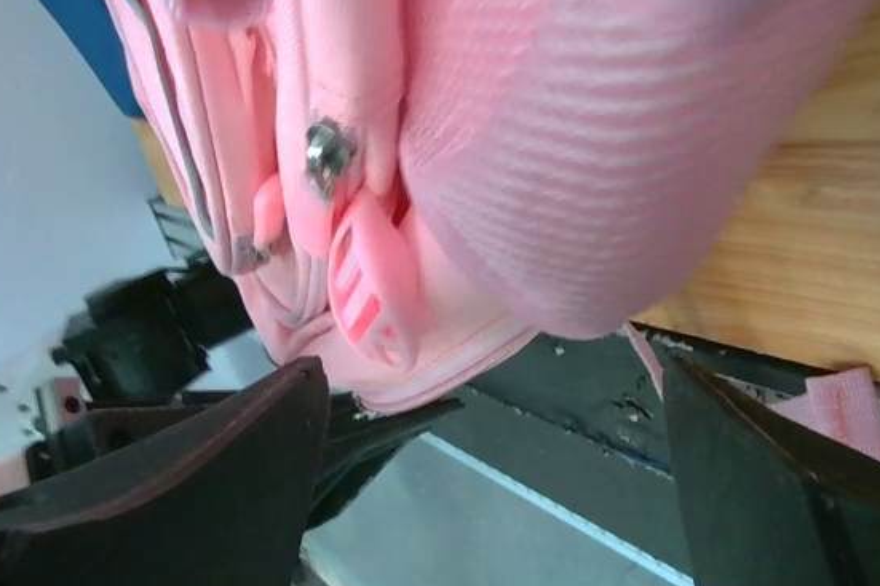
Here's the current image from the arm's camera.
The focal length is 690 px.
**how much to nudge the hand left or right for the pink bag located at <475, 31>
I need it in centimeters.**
right by 0.3

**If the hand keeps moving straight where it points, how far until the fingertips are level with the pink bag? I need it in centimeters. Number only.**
1.6

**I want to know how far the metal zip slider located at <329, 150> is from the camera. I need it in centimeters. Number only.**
13.7

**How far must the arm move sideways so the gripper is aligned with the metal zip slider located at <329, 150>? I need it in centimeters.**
left by 2.7

